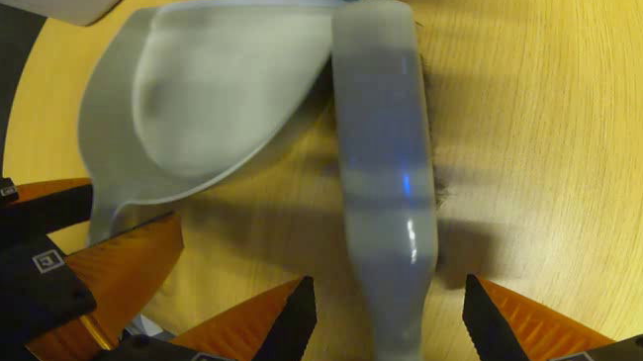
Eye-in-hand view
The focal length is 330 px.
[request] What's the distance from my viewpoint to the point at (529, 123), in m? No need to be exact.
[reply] About 0.13 m.
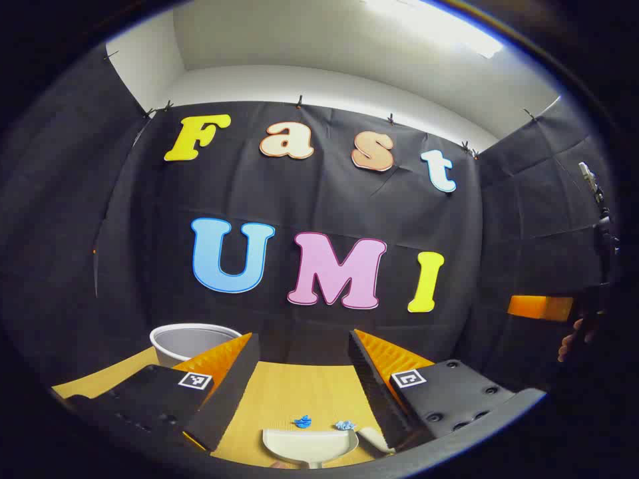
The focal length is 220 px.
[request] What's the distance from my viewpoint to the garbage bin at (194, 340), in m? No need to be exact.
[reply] About 0.40 m.
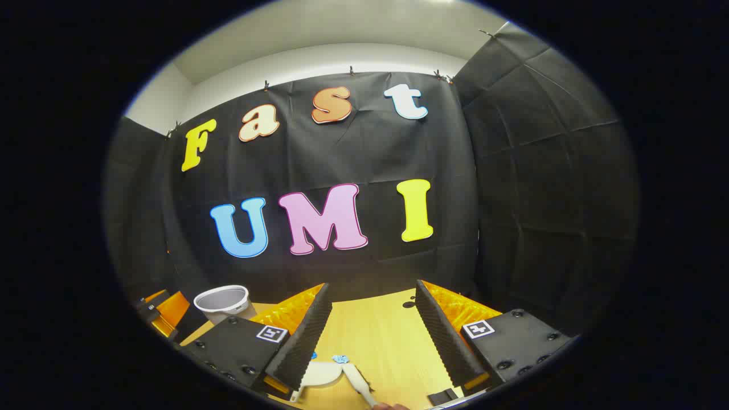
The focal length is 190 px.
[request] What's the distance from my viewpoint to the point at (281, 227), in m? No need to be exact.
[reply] About 0.72 m.
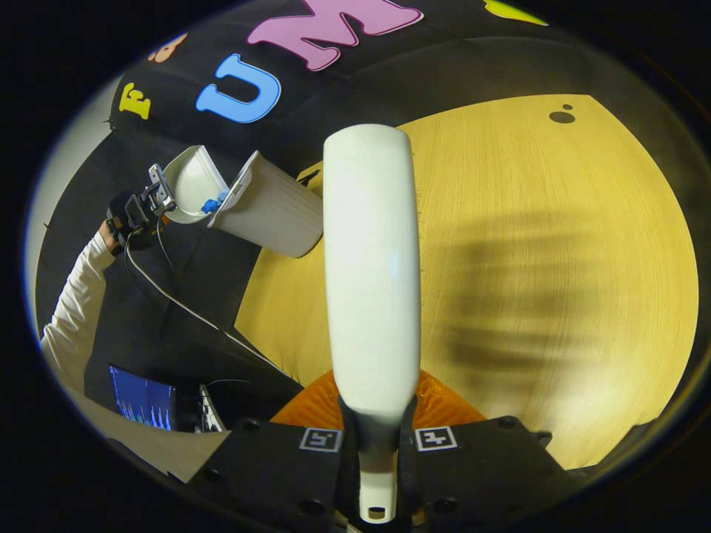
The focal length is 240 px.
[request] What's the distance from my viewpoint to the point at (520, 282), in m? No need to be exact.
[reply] About 0.23 m.
